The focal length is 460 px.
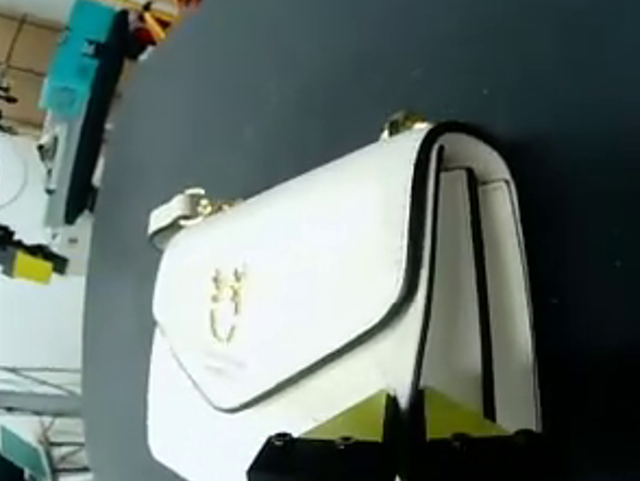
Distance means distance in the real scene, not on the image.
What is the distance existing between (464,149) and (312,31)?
0.589ft

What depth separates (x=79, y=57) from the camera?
125.1 cm

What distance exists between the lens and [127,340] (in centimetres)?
49.3

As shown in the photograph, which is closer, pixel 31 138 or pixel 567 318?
pixel 567 318

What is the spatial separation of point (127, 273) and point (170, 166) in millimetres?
160

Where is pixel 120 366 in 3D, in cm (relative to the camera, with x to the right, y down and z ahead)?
(-24.7, 15.2, 51.1)

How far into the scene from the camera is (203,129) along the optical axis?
386 mm

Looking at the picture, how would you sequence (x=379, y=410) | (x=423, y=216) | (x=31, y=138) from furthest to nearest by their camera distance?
1. (x=31, y=138)
2. (x=423, y=216)
3. (x=379, y=410)

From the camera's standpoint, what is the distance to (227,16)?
1.326ft

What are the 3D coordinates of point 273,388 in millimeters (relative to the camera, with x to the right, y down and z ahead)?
(-18, 53, 159)

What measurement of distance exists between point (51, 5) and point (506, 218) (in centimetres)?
360.3

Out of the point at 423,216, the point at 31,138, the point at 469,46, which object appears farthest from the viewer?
the point at 31,138

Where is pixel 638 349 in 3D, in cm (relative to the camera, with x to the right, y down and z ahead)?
(9.0, 3.3, 10.7)

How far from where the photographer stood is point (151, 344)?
0.420 metres

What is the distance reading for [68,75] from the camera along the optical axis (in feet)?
4.079

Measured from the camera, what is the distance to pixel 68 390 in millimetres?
1806

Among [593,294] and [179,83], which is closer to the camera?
[593,294]

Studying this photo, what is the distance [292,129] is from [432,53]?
104mm

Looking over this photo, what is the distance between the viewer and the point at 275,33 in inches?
12.32

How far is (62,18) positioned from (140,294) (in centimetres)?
334.0

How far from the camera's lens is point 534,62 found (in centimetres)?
14.7

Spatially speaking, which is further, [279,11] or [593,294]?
[279,11]

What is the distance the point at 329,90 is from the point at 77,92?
1372 millimetres
